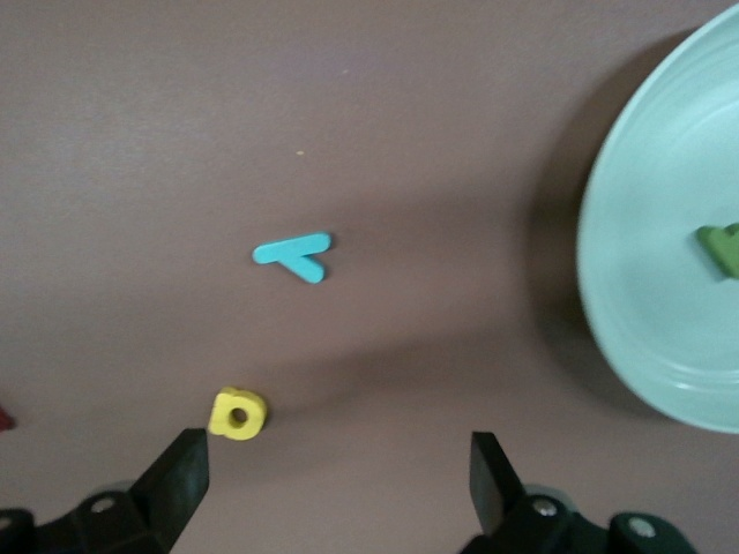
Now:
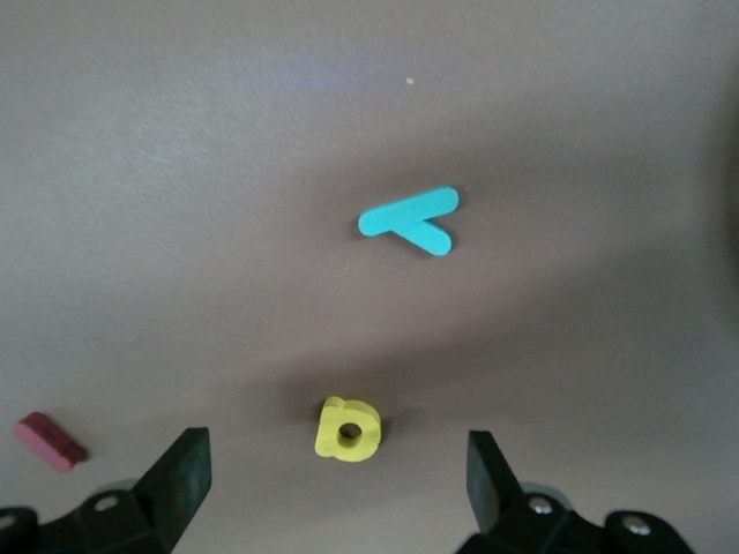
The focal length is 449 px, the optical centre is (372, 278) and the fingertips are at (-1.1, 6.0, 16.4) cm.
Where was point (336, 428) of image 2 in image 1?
[227, 412]
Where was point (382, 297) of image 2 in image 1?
[270, 310]
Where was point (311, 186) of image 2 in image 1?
[220, 222]
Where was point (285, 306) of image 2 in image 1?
[194, 311]
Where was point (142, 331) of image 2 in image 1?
[75, 323]
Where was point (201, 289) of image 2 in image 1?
[127, 292]
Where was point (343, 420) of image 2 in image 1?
[234, 405]
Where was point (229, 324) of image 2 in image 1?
[148, 322]
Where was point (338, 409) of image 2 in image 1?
[231, 396]
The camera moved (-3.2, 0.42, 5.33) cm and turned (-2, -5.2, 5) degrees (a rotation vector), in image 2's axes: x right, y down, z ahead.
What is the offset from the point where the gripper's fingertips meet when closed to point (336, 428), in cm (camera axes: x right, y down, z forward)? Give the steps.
In image 1: (227, 412)
Lens distortion: small
With the camera's turn undone = (227, 412) rotated by (2, 5.2, -5) degrees = (283, 402)
Disparity in x = 283 - 336 = -53 px
Pixels from centre = 283 - 372 = -89 px
Depth = (focal length * move right - pixels from centre * move ahead) / disparity = (449 * (-3.2) - (-89) * 5.33) / (-53) = (-1436.8 - (-474.37)) / (-53) = -962.43 / (-53) = 18.2 cm
Right of the camera = (x - centre x) * depth / focal length = (336 - 372) * 18.2 / 449 = -1.5 cm
Down from the camera = (y - centre y) * depth / focal length = (428 - 278) * 18.2 / 449 = 6.1 cm
Offset = (right, down, depth) - fingertips = (-1.5, 6.1, 18.2) - (-1.1, 6.0, 16.4) = (-0.4, 0.1, 1.8) cm
If I closed now, would that point be between the fingertips? no
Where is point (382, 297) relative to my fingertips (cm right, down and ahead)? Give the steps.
In image 1: (270, 310)
Lens distortion: small
With the camera's turn undone = (270, 310) rotated by (2, 5.2, -5) degrees = (315, 301)
Disparity in x = 315 - 382 = -67 px
Pixels from centre = 315 - 372 = -57 px
Depth = (focal length * move right - pixels from centre * move ahead) / disparity = (449 * (-3.2) - (-57) * 5.33) / (-67) = (-1436.8 - (-303.81)) / (-67) = -1132.99 / (-67) = 16.9 cm
Right of the camera = (x - centre x) * depth / focal length = (382 - 372) * 16.9 / 449 = 0.4 cm
Down from the camera = (y - centre y) * depth / focal length = (297 - 278) * 16.9 / 449 = 0.7 cm
Offset = (right, down, depth) - fingertips = (0.4, 0.7, 16.9) - (-1.1, 6.0, 16.4) = (1.5, -5.3, 0.5) cm
If I closed now, would that point be between the fingertips? no
